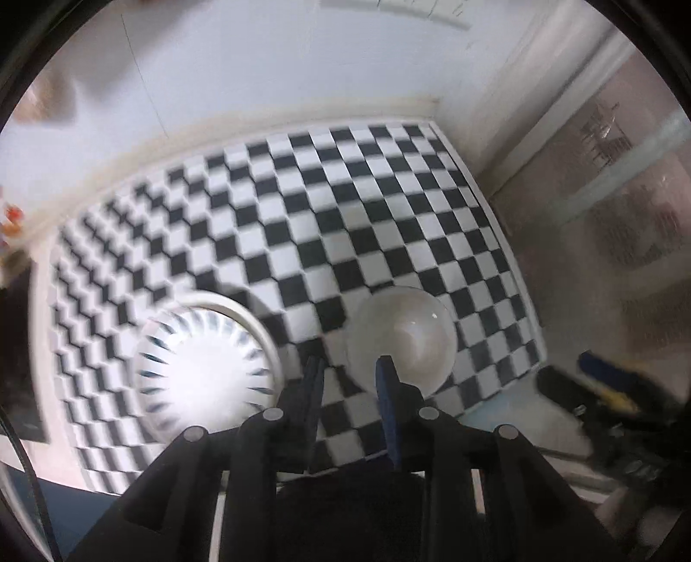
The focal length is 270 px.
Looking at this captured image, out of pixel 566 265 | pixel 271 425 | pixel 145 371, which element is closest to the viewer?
pixel 271 425

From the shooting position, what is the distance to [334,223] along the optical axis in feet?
1.437

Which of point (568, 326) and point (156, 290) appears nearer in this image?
point (156, 290)

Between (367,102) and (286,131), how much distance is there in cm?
19.2

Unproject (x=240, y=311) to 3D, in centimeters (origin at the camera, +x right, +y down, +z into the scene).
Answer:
(-14.6, 2.9, 34.1)

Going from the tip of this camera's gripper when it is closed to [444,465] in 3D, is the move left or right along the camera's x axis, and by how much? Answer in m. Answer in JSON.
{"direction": "right", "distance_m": 0.025}

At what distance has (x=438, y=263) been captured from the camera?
1.484 ft

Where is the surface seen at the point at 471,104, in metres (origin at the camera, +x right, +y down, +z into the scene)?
(0.280, -0.419, 0.444)

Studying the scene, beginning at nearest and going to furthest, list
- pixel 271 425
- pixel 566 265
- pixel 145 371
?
pixel 271 425, pixel 145 371, pixel 566 265

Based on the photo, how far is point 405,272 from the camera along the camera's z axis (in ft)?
1.436

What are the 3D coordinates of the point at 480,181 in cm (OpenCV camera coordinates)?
(34.9, -28.7, 59.3)

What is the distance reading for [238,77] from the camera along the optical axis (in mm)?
321

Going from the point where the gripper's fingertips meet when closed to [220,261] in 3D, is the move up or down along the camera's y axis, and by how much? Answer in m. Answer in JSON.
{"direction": "up", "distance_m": 0.082}

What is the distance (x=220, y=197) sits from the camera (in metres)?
0.416

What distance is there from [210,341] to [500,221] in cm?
69.5

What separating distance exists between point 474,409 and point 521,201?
18.64 inches

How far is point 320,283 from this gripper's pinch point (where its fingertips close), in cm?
28.6

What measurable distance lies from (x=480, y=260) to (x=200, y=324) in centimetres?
50.4

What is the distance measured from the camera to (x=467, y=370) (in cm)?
41.3

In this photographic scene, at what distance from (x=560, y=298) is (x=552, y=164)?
30.5 cm

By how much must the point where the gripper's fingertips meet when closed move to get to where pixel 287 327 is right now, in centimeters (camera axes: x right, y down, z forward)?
(-8.9, 1.9, 25.5)

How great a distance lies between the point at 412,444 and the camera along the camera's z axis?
0.223 ft

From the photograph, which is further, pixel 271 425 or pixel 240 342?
pixel 240 342

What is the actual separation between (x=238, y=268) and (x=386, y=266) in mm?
239

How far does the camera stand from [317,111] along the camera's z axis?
1.536 ft

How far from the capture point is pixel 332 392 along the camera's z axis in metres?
0.373
